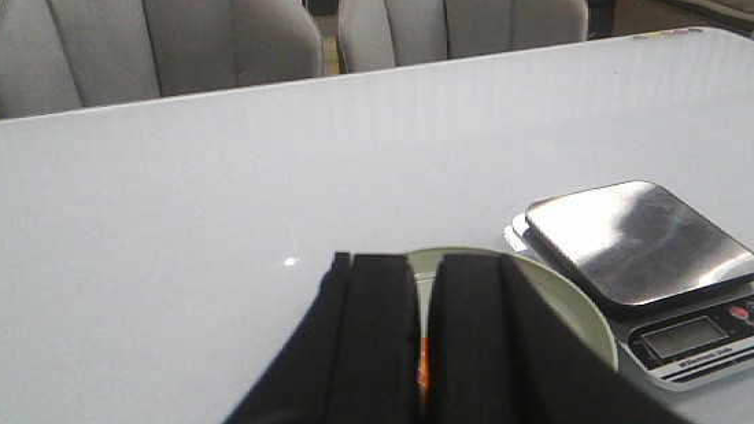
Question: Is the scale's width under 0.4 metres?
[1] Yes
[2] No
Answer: 1

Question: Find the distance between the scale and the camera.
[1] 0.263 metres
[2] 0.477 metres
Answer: 2

